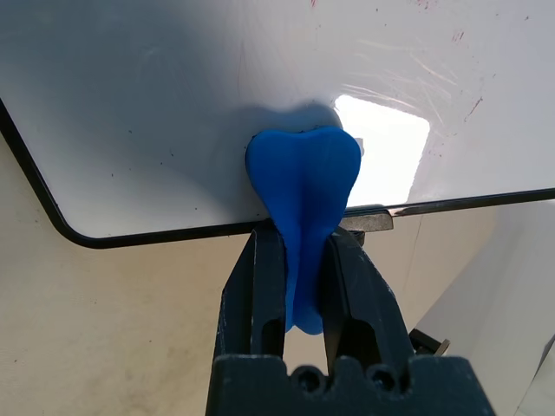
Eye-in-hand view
If I'm looking through this camera, how far away is the point at (386, 61)? Reply in plain English.
Its depth is about 0.102 m.

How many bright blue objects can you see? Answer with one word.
One

Report the depth difference of the point seen at (368, 221) with respect to the point at (146, 114). Reply in plain English.
The gap is 0.030 m.

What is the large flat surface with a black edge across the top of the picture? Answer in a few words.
A whiteboard

Need depth of the point at (512, 113) from the camera. Reply in plain English.
Looks like 0.117 m.

Measure how far the point seen at (368, 221) and the point at (386, 61) are from each other. Reply in plain English.
Approximately 0.058 m.

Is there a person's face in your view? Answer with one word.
No

